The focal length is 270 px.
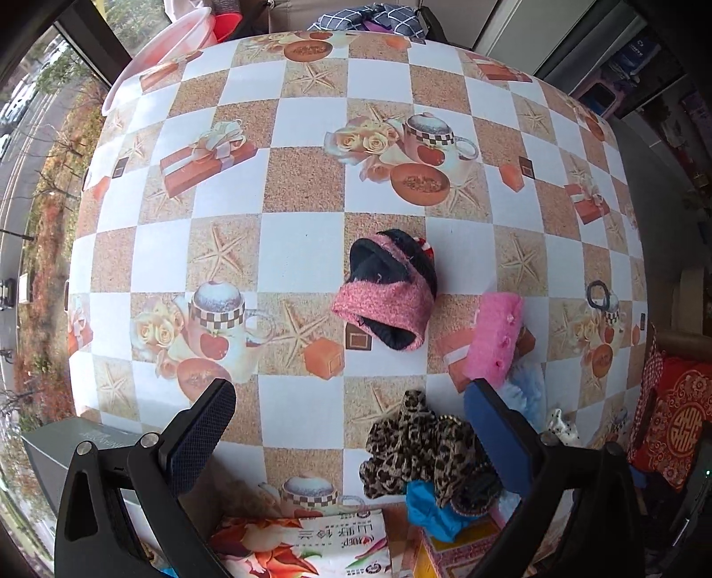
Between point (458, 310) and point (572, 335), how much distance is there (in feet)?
0.498

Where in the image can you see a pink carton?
[449, 551]

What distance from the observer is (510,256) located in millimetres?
215

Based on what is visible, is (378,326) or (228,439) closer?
(378,326)

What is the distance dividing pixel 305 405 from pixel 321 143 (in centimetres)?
22.0

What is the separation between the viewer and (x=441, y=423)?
0.584 ft

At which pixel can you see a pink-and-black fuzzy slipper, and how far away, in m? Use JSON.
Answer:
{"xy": [387, 294], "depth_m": 0.156}

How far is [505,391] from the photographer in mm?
162

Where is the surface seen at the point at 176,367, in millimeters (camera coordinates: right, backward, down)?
(-148, -197, 55)

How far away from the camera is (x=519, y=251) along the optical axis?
216mm

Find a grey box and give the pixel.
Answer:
(66,449)

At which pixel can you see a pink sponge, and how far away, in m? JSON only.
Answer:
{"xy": [494, 338], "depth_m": 0.176}

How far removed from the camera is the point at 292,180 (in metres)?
0.207

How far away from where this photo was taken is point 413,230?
211 millimetres

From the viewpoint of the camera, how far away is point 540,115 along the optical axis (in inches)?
8.68

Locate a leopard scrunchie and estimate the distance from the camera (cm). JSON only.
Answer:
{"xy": [418, 440], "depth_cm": 16.4}

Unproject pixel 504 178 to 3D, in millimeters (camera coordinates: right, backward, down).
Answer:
(153, -218, -123)

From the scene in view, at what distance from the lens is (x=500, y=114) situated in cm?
21.9

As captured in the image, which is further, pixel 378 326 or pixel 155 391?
pixel 155 391

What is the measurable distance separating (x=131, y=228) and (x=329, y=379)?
0.237m

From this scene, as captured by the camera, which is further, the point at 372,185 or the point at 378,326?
the point at 372,185

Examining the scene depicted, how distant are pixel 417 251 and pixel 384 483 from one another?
15.8cm

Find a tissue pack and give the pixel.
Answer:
(302,551)
